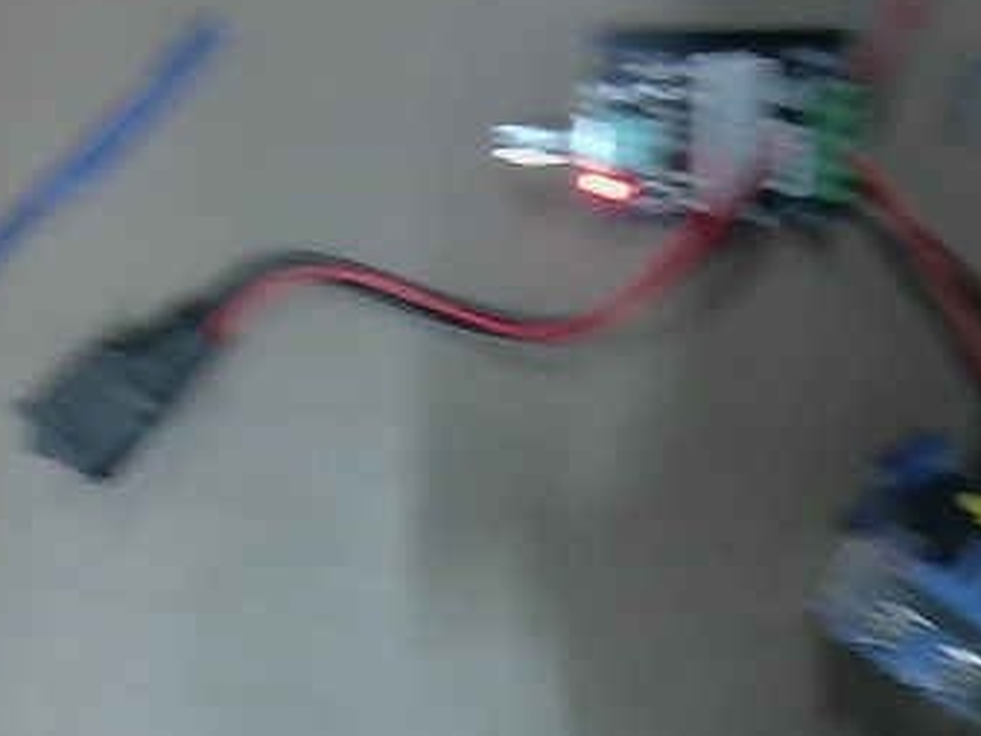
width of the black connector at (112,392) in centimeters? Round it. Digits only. 2
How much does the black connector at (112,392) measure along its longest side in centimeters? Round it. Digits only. 4
